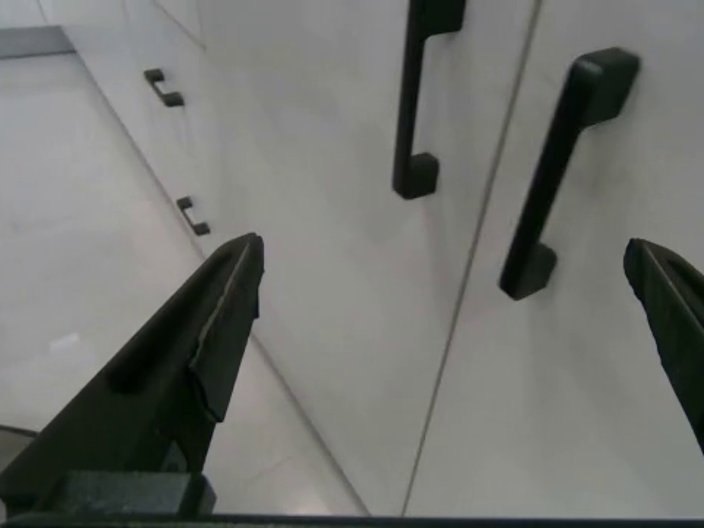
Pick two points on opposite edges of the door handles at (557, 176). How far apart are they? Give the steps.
Actual span: about 9.3 cm
Edge pixels: (508, 293), (612, 49)
Span in pixels = sqrt((612 - 508)^2 + (293 - 49)^2) = 265 px
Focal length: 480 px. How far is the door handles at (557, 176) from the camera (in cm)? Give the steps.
Distance = focal length * actual span / span in pixels = 480 * 9.3 / 265 = 16.8 cm
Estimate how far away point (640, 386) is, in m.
0.18
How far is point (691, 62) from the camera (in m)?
0.13
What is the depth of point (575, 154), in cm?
17.2
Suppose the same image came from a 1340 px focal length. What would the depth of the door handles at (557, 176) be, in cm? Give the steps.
Distance = focal length * actual span / span in pixels = 1340 * 9.3 / 265 = 47.0 cm
